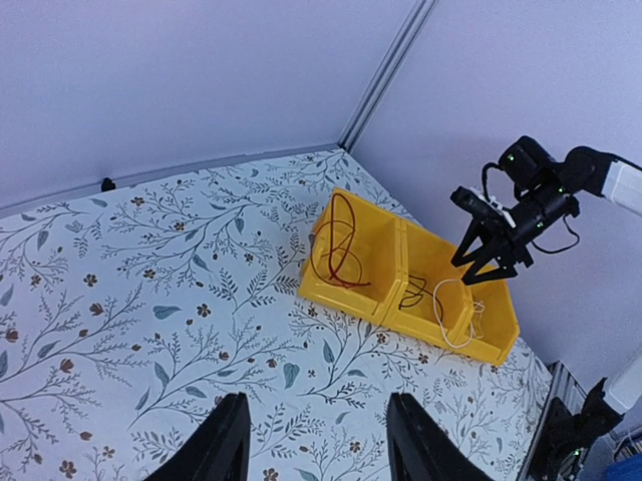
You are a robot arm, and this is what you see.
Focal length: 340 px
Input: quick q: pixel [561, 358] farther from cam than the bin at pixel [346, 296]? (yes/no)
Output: yes
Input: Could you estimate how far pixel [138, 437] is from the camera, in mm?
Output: 255 millimetres
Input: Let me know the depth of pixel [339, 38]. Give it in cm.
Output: 55.5 centimetres
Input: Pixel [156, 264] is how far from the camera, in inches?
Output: 15.4 inches
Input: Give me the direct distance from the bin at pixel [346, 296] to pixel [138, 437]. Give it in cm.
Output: 29.4 centimetres
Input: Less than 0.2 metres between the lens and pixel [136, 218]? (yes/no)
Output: no
